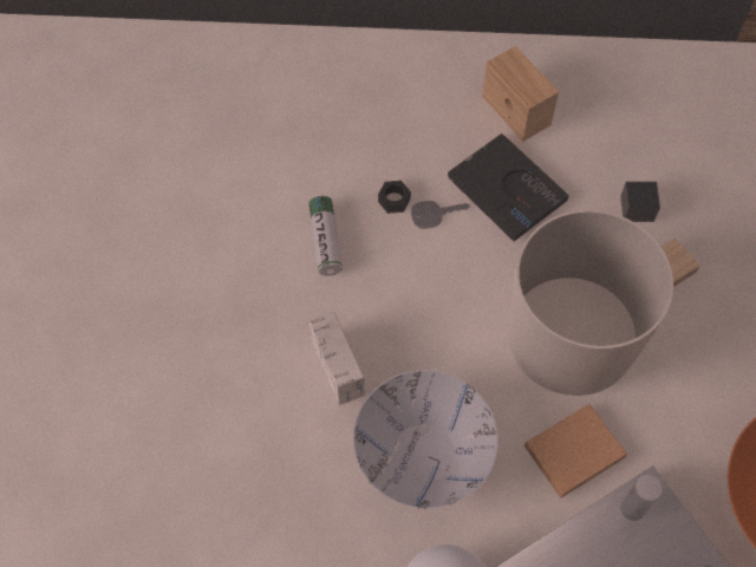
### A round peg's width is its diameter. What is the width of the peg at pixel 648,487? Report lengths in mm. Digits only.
19

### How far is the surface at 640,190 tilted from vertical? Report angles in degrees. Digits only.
90

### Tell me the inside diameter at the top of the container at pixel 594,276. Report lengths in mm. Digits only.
113

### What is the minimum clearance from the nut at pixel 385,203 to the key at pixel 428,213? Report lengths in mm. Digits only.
5

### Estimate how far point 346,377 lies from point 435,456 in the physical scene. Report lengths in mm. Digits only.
95

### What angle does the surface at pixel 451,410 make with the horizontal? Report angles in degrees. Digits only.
51

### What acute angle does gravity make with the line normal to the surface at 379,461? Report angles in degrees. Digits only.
51

